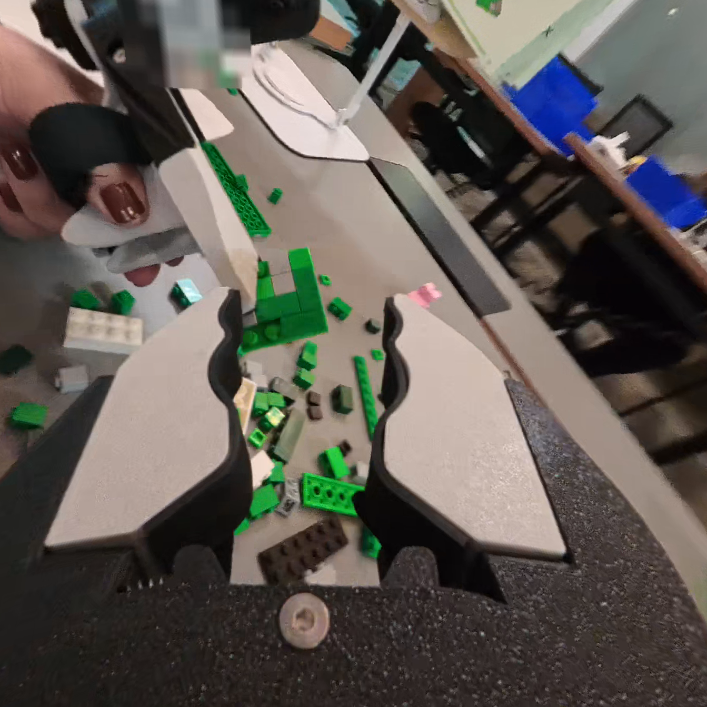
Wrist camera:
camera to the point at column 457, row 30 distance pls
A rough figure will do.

~38 centimeters

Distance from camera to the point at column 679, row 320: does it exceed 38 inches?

Yep

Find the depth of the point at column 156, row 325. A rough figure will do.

~22 centimeters

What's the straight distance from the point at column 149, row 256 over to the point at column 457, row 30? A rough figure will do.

~37 centimeters

